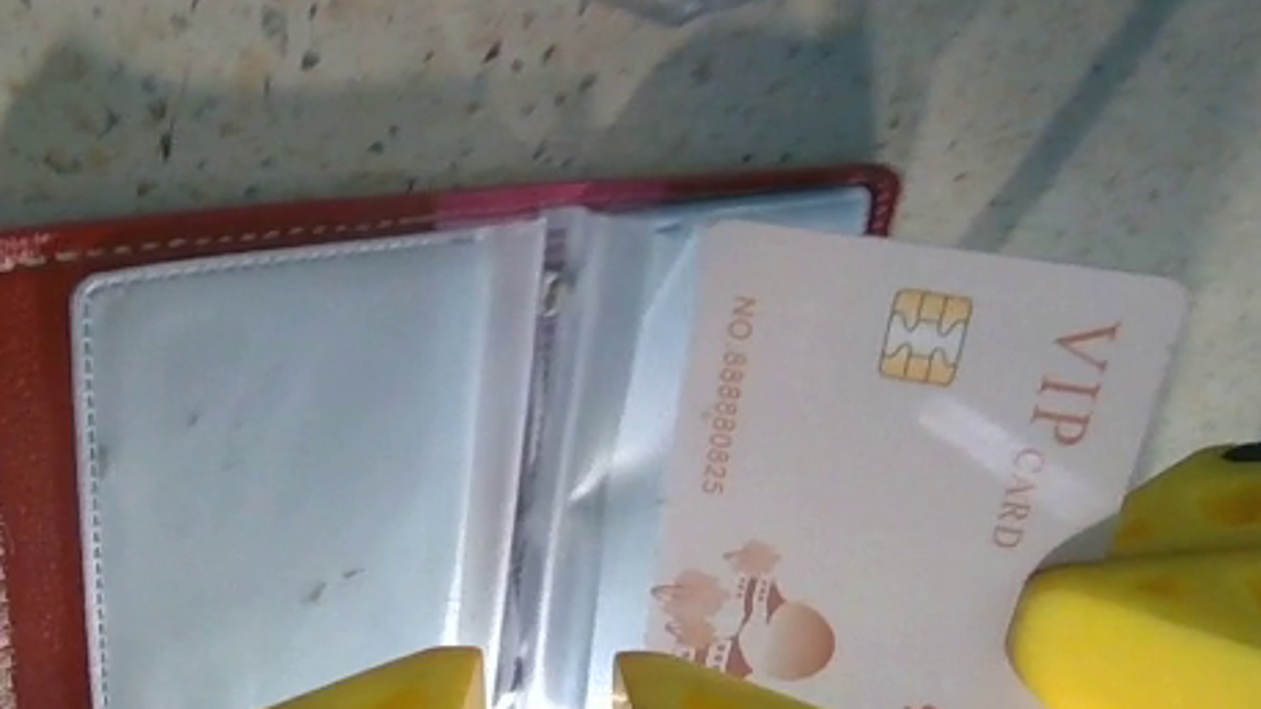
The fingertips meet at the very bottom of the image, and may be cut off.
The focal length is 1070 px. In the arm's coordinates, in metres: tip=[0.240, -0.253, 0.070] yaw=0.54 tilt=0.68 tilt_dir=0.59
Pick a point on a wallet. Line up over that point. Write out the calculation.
Wallet: at (243, 479)
Where the gripper would land: (282, 456)
Gap right in the image ≈ -0.005 m
Gap up in the image ≈ -0.001 m
Image right, in the arm's axes = (cos(yaw), sin(yaw)) = (cos(0.54), sin(0.54)) = (0.858, 0.514)
Image up, in the arm's axes = (-sin(yaw), cos(yaw)) = (-0.514, 0.858)
Move = gap right × image right + gap up × image up = -0.005 × (0.858, 0.514) + (-0.001) × (-0.514, 0.858) = (-0.004, -0.003) m
New position = tip + move = (0.240, -0.253) + (-0.004, -0.003) = (0.236, -0.256) m
Distance to move = √((-0.004)² + (-0.003)²) = 0.005 m
Lined up before moving (within 0.02 m)? 0.005 < 0.02, so yes
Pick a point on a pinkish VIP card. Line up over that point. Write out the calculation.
Pinkish VIP card: at (864, 454)
Where the gripper would land: (282, 456)
Gap right in the image ≈ 0.056 m
Gap up in the image ≈ -0.001 m
Image right, in the arm's axes = (cos(yaw), sin(yaw)) = (cos(0.54), sin(0.54)) = (0.858, 0.514)
Image up, in the arm's axes = (-sin(yaw), cos(yaw)) = (-0.514, 0.858)
Move = gap right × image right + gap up × image up = 0.056 × (0.858, 0.514) + (-0.001) × (-0.514, 0.858) = (0.049, 0.028) m
New position = tip + move = (0.240, -0.253) + (0.049, 0.028) = (0.289, -0.225) m
Distance to move = √(0.049² + 0.028²) = 0.056 m
Lined up before moving (within 0.02 m)? 0.056 ≥ 0.02, so no
